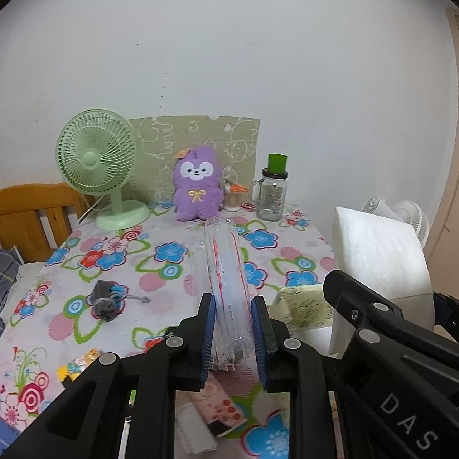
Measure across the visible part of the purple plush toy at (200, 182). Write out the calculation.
Physical size ≈ 12.7 cm
Opposite edges: (175, 186), (219, 180)
Apparent size = √((219 - 175)² + (186 - 180)²) = 44 px
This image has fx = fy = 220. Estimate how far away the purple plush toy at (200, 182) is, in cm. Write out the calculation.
Depth = focal length × physical size / apparent size = 220 × 12.7 / 44 = 63.5 cm
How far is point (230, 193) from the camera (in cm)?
63.6
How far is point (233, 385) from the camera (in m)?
0.238
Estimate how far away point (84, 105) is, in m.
0.489
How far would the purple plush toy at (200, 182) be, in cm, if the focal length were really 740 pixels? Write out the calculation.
Depth = focal length × physical size / apparent size = 740 × 12.7 / 44 = 213.6 cm
